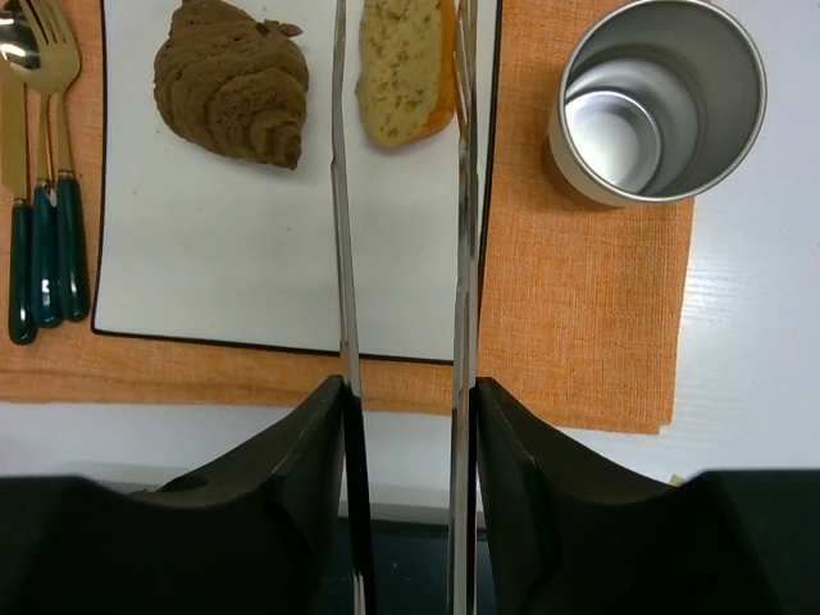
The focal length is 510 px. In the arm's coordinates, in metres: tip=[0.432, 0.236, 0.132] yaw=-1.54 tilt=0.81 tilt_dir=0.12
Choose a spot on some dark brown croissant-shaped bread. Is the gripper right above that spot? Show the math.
Dark brown croissant-shaped bread: at (228, 69)
Spot straight below the gripper: (433, 343)
Error right in the picture ≈ -0.085 m
Error up in the picture ≈ 0.125 m
Picture right, in the arm's axes = (cos(yaw), sin(yaw)) = (cos(-1.54), sin(-1.54)) = (0.031, -1.000)
Picture up, in the arm's axes = (-sin(yaw), cos(yaw)) = (1.000, 0.031)
Move = error right * picture right + error up * picture up = -0.085 * (0.031, -1.000) + 0.125 * (1.000, 0.031) = (0.122, 0.089) m
New position = tip + move = (0.432, 0.236) + (0.122, 0.089) = (0.554, 0.325) m
Length of the move = sqrt(0.122^2 + 0.089^2) = 0.151 m
Lined up (within 0.02 m)? 0.151 >= 0.02, so no
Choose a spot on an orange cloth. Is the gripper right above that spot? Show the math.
Orange cloth: at (584, 285)
Spot straight below the gripper: (433, 343)
Error right in the picture ≈ 0.082 m
Error up in the picture ≈ 0.030 m
Picture right, in the arm's axes = (cos(yaw), sin(yaw)) = (cos(-1.54), sin(-1.54)) = (0.031, -1.000)
Picture up, in the arm's axes = (-sin(yaw), cos(yaw)) = (1.000, 0.031)
Move = error right * picture right + error up * picture up = 0.082 * (0.031, -1.000) + 0.030 * (1.000, 0.031) = (0.033, -0.081) m
New position = tip + move = (0.432, 0.236) + (0.033, -0.081) = (0.465, 0.155) m
Length of the move = sqrt(0.033^2 + (-0.081)^2) = 0.087 m
Lined up (within 0.02 m)? 0.087 >= 0.02, so no
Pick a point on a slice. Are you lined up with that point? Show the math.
Slice: at (405, 92)
Spot straight below the gripper: (433, 343)
Error right in the picture ≈ -0.011 m
Error up in the picture ≈ 0.120 m
Picture right, in the arm's axes = (cos(yaw), sin(yaw)) = (cos(-1.54), sin(-1.54)) = (0.031, -1.000)
Picture up, in the arm's axes = (-sin(yaw), cos(yaw)) = (1.000, 0.031)
Move = error right * picture right + error up * picture up = -0.011 * (0.031, -1.000) + 0.120 * (1.000, 0.031) = (0.120, 0.015) m
New position = tip + move = (0.432, 0.236) + (0.120, 0.015) = (0.552, 0.251) m
Length of the move = sqrt(0.120^2 + 0.015^2) = 0.121 m
Lined up (within 0.02 m)? 0.121 >= 0.02, so no
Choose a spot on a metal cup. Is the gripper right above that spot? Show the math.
Metal cup: at (659, 109)
Spot straight below the gripper: (433, 343)
Error right in the picture ≈ 0.116 m
Error up in the picture ≈ 0.119 m
Picture right, in the arm's axes = (cos(yaw), sin(yaw)) = (cos(-1.54), sin(-1.54)) = (0.031, -1.000)
Picture up, in the arm's axes = (-sin(yaw), cos(yaw)) = (1.000, 0.031)
Move = error right * picture right + error up * picture up = 0.116 * (0.031, -1.000) + 0.119 * (1.000, 0.031) = (0.123, -0.112) m
New position = tip + move = (0.432, 0.236) + (0.123, -0.112) = (0.555, 0.124) m
Length of the move = sqrt(0.123^2 + (-0.112)^2) = 0.166 m
Lined up (within 0.02 m)? 0.166 >= 0.02, so no
